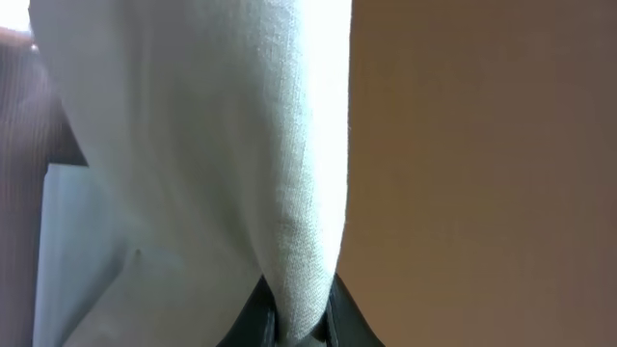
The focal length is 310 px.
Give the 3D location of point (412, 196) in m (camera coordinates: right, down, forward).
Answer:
(0.113, 0.025, 0.332)

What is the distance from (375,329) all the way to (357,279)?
5.5 centimetres

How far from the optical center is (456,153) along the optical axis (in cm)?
31.1

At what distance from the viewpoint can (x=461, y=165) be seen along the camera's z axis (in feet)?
1.007

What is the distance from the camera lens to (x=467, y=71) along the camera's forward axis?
0.313m

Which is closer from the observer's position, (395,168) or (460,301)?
(460,301)

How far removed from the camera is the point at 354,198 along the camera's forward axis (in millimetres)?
372

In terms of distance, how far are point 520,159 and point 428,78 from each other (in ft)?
0.401

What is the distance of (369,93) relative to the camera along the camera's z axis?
376 mm

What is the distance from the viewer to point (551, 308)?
0.832ft

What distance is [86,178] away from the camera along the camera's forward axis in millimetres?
205

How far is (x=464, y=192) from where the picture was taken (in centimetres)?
30.2

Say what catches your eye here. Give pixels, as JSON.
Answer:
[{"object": "cloth", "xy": [241, 145]}]

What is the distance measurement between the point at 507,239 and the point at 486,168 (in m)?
0.067

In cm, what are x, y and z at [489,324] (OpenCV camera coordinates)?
(16.5, 13.6, 27.8)

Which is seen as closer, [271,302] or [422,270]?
[271,302]

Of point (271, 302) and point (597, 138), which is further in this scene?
point (597, 138)

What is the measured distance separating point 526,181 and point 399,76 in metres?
0.168
